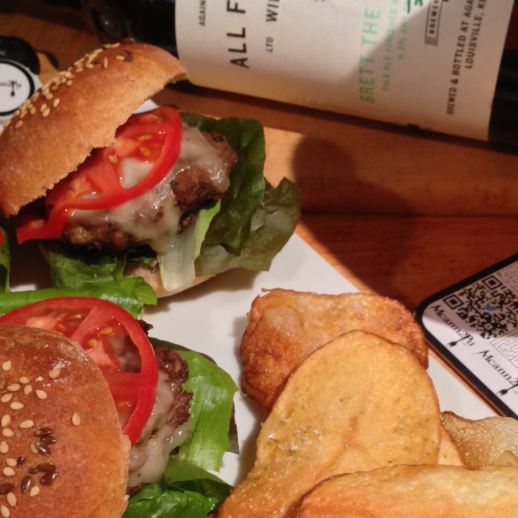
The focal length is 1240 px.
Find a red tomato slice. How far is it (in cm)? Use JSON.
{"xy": [109, 174], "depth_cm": 44.1}
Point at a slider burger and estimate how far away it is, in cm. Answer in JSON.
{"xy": [140, 174], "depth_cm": 44.3}
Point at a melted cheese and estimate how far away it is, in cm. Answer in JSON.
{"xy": [160, 199], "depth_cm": 44.3}
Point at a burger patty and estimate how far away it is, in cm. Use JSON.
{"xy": [182, 190], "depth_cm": 44.7}
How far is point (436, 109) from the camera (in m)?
0.475
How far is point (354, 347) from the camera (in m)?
0.389
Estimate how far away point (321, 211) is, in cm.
49.7
